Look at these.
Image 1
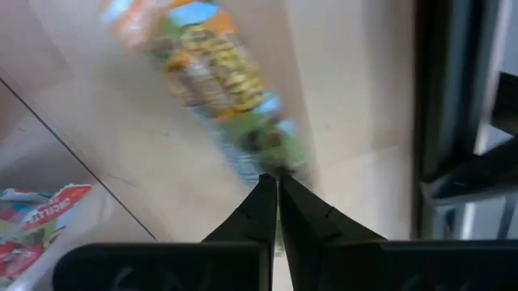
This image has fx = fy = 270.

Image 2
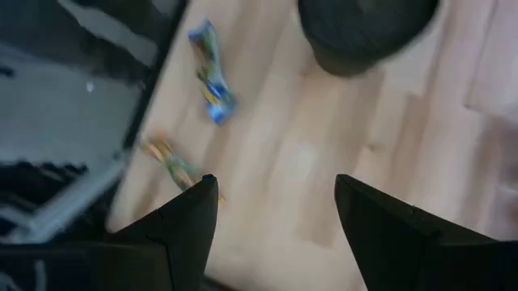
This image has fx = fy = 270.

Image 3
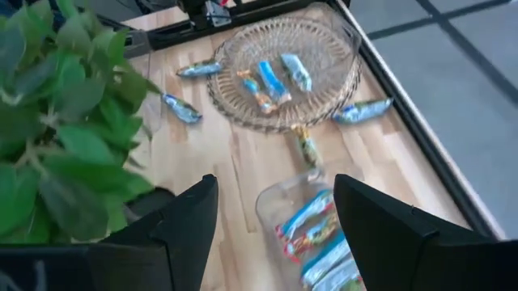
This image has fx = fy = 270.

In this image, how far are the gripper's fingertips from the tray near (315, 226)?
~36.3 cm

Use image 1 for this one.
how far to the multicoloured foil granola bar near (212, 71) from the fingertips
~5.4 cm

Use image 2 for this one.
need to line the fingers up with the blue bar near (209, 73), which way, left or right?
left

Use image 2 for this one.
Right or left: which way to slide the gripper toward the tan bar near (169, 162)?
left

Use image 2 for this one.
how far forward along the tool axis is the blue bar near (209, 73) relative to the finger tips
~23.4 cm

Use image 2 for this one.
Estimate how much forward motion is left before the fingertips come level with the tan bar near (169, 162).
~20.9 cm

